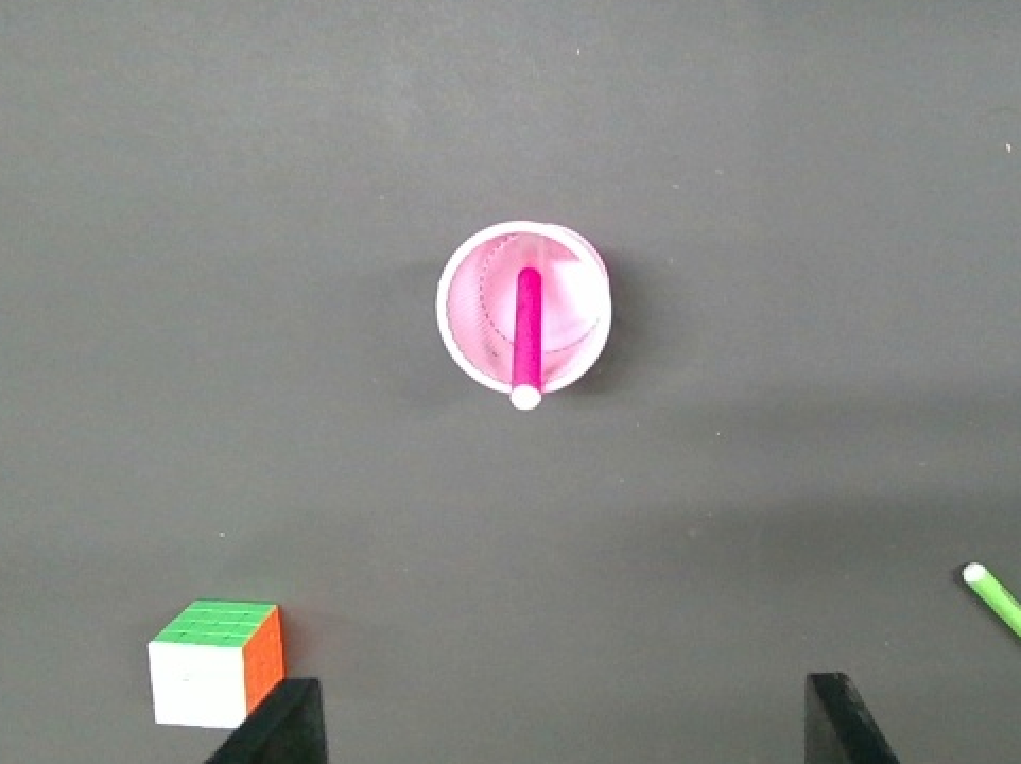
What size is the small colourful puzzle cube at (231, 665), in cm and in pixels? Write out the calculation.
True span ~ 8.7 cm
Opposite edges: (149, 665), (285, 665)
Apparent span = 285 - 149 = 136 px
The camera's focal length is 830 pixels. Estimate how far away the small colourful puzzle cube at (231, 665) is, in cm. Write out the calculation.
Distance = focal length * true span / apparent span = 830 * 8.7 / 136 = 53.1 cm
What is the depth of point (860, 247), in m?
0.508
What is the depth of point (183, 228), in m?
0.510
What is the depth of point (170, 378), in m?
0.535
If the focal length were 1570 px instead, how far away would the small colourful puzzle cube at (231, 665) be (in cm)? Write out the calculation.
Distance = focal length * true span / apparent span = 1570 * 8.7 / 136 = 100.4 cm
